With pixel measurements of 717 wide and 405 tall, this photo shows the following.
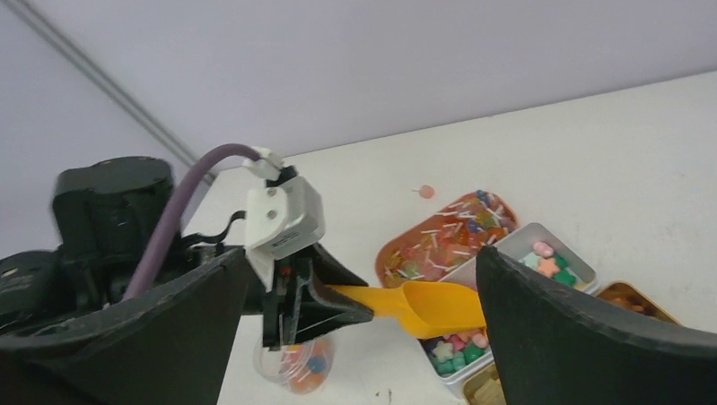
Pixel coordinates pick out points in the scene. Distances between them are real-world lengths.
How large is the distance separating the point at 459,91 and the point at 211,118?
1.748ft

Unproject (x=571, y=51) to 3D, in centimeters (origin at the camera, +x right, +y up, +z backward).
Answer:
(30.4, 21.6, -54.9)

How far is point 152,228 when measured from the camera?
0.822 feet

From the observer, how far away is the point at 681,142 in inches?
18.42

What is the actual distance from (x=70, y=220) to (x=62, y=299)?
0.058 m

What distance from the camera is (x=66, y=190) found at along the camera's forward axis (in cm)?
22.8

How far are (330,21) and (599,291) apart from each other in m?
0.517

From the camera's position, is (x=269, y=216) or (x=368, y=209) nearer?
(x=269, y=216)

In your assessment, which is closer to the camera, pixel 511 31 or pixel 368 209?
pixel 511 31

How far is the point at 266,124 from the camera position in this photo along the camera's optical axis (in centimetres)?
83.0

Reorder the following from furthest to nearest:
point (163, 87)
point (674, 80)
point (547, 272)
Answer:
point (163, 87) > point (674, 80) > point (547, 272)

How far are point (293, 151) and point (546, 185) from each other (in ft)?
1.786

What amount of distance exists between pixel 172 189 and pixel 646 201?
495 mm

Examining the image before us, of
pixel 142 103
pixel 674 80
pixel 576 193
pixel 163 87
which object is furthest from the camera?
pixel 142 103

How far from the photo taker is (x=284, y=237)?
0.785ft

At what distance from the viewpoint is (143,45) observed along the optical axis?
0.735 metres

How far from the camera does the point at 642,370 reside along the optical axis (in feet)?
0.196

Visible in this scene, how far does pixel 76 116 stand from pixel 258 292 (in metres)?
0.729

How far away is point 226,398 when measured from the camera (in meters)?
0.547

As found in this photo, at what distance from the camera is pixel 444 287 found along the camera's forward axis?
39.3 centimetres

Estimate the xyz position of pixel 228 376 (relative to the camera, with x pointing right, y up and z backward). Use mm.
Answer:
(-193, -260, -571)

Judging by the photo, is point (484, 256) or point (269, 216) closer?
point (484, 256)

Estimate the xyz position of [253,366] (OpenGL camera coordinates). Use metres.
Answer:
(-0.153, -0.241, -0.562)
